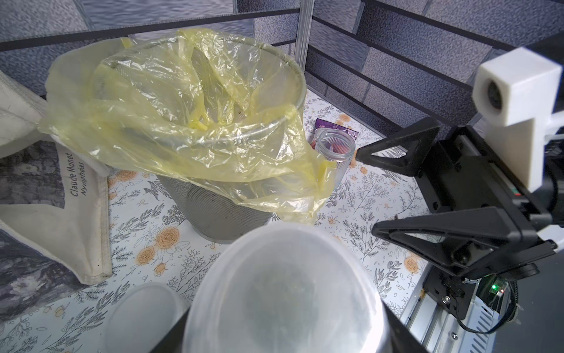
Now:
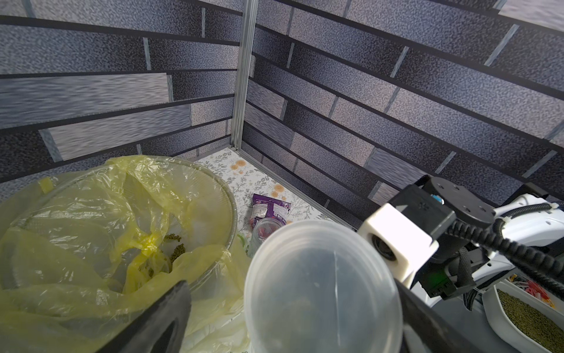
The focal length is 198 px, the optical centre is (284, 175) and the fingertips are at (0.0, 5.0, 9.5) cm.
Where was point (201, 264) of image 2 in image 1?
[267, 115]
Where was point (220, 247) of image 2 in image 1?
[289, 104]
